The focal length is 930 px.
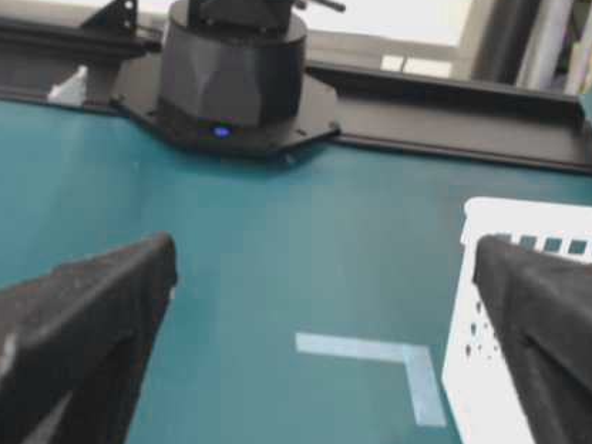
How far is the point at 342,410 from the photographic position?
21.01 inches

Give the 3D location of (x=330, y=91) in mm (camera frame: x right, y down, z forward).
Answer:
(33, -125, 884)

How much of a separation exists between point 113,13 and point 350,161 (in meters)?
0.318

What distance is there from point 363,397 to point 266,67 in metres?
0.331

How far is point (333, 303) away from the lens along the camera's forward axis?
2.046ft

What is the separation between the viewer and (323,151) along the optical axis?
0.823 m

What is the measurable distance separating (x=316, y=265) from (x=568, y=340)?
546mm

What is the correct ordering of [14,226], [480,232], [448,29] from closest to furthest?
[480,232] < [14,226] < [448,29]

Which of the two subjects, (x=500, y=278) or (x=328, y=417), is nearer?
(x=500, y=278)

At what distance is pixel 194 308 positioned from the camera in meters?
0.596

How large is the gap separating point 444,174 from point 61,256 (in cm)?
35.9

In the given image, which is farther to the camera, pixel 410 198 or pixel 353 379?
pixel 410 198

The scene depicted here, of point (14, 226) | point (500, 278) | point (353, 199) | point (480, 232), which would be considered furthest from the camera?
point (353, 199)

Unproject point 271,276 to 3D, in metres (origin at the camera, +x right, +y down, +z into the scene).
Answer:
(-0.017, 0.038, 0.641)

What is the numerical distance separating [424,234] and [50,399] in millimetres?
638

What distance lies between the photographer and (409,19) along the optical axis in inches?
53.79

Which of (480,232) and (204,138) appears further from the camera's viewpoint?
(204,138)

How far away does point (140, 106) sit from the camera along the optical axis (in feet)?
2.596

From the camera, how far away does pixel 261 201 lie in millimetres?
729

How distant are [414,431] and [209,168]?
318 millimetres

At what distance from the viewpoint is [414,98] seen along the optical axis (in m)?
0.963

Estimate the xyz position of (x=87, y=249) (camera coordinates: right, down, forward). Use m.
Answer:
(-0.142, 0.019, 0.633)

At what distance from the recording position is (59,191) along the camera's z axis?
69.3 centimetres
